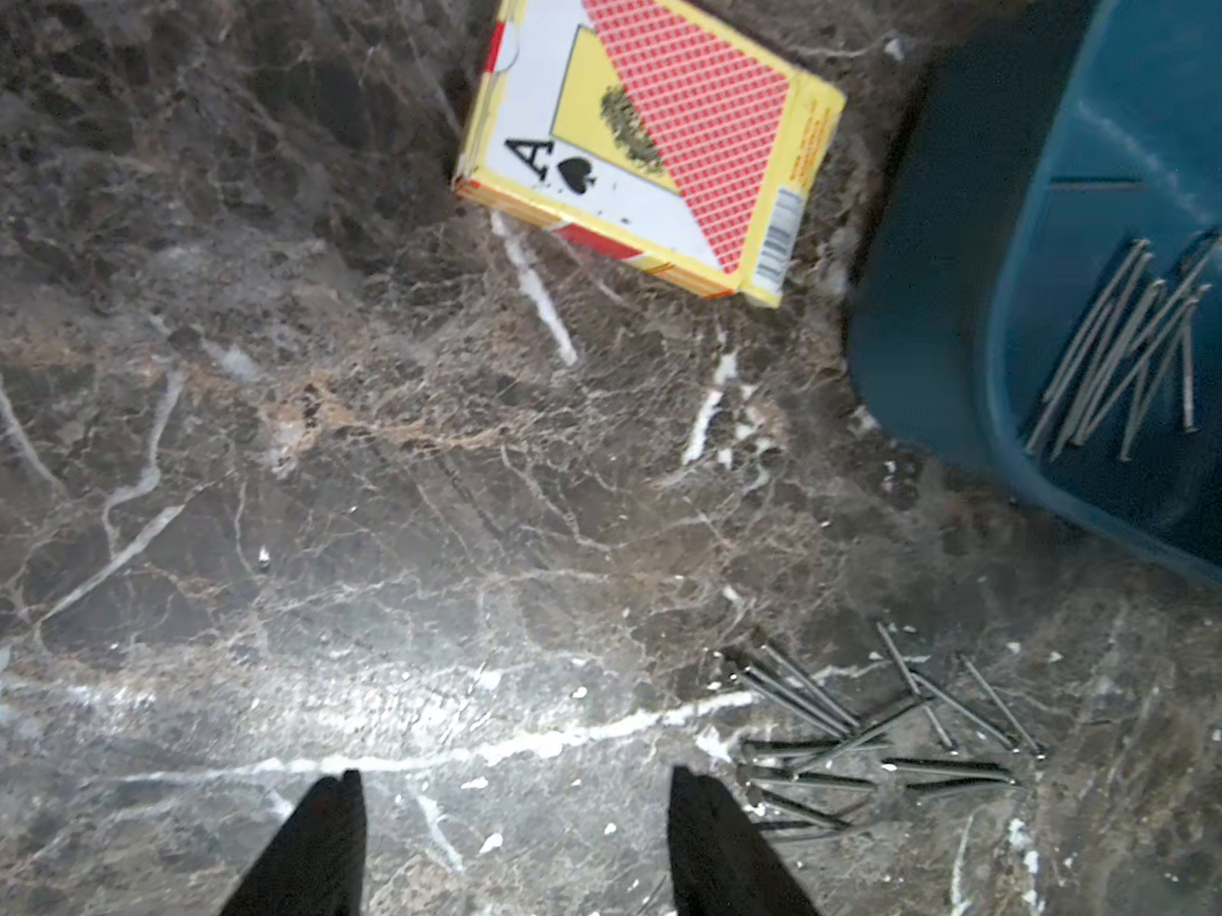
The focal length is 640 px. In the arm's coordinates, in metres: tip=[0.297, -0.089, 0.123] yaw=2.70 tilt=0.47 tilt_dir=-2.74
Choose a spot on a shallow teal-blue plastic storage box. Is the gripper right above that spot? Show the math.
Shallow teal-blue plastic storage box: at (1202, 77)
Where the gripper would land: (408, 573)
Offset right in the image ≈ 0.292 m
Offset up in the image ≈ 0.158 m
Image right, in the arm's axes = (cos(yaw), sin(yaw)) = (cos(2.70), sin(2.70)) = (-0.904, 0.427)
Image up, in the arm's axes = (-sin(yaw), cos(yaw)) = (-0.427, -0.904)
Move = offset right × image right + offset up × image up = 0.292 × (-0.904, 0.427) + 0.158 × (-0.427, -0.904) = (-0.331, -0.018) m
Goal = tip + move = (0.297, -0.089) + (-0.331, -0.018) = (-0.034, -0.107) m
Length of the move = √((-0.331)² + (-0.018)²) = 0.331 m
Lined up (within 0.02 m)? 0.331 ≥ 0.02, so no
